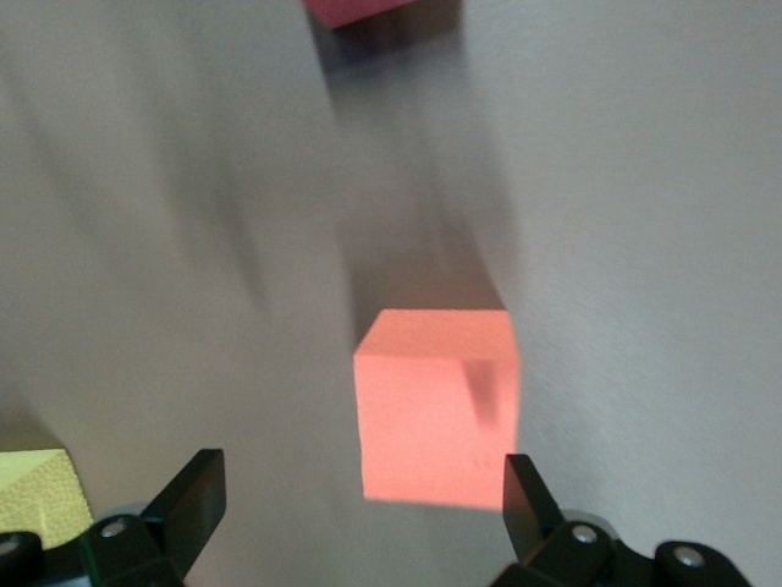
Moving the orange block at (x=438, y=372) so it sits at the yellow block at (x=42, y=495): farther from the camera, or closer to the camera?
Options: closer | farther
farther
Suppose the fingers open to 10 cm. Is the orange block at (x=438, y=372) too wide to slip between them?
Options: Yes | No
No
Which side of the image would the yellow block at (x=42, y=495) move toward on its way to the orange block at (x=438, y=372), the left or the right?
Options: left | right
right
